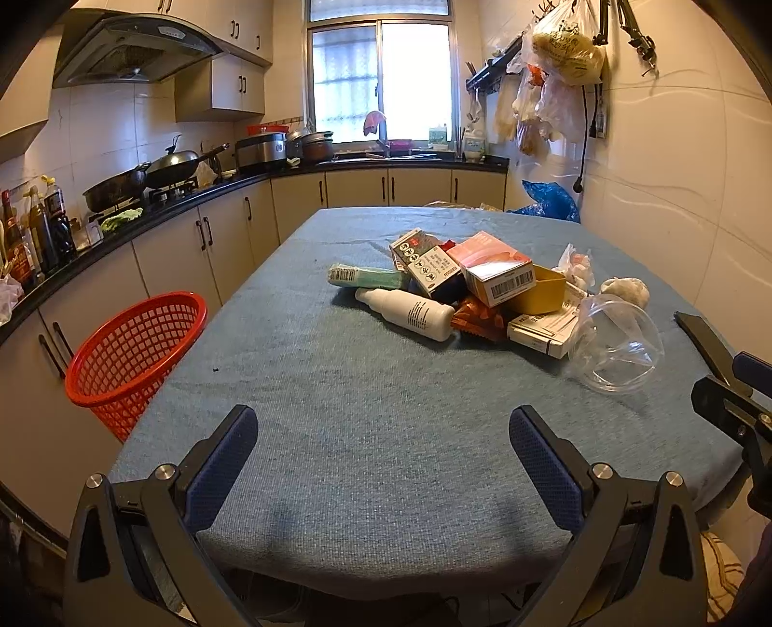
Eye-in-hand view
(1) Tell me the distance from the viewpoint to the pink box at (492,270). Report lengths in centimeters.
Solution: The camera is 21.6 cm from the pink box at (492,270).
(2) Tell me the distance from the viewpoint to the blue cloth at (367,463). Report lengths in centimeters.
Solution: The camera is 14.9 cm from the blue cloth at (367,463).
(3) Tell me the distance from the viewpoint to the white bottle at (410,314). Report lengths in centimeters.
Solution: The camera is 23.9 cm from the white bottle at (410,314).
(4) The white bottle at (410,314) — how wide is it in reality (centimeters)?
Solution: It's about 2.9 cm across.
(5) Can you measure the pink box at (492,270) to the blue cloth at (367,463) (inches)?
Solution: Approximately 6.4 in.
